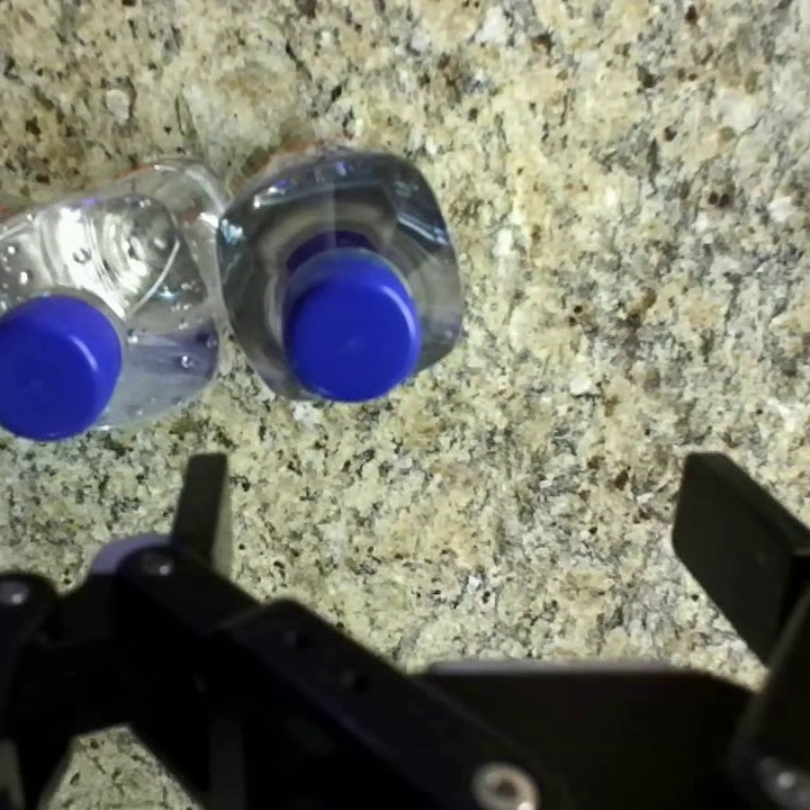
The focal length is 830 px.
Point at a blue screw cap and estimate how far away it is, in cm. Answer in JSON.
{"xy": [47, 358], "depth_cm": 17.6}
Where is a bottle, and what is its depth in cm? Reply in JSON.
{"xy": [297, 299], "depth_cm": 17.3}
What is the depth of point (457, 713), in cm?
7.8
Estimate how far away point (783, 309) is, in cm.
35.6
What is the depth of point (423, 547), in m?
0.400
